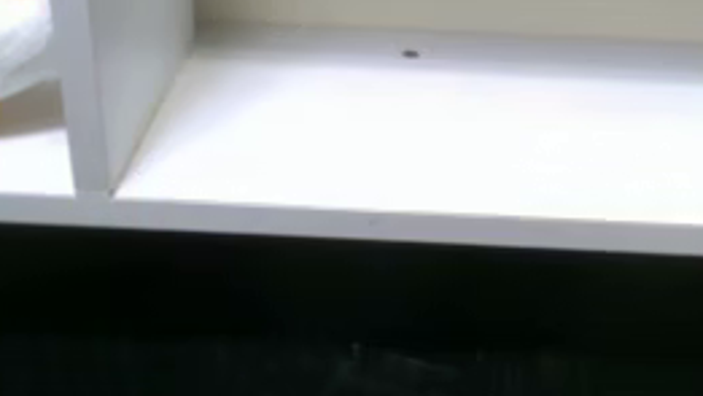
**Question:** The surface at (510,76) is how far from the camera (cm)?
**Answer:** about 44 cm

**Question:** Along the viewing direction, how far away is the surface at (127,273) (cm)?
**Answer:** about 43 cm

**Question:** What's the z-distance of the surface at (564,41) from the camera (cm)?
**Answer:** about 48 cm

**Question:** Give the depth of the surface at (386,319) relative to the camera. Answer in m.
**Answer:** about 0.41 m

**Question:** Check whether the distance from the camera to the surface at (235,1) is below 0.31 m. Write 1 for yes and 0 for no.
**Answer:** 0

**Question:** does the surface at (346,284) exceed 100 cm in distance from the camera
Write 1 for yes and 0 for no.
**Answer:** 0

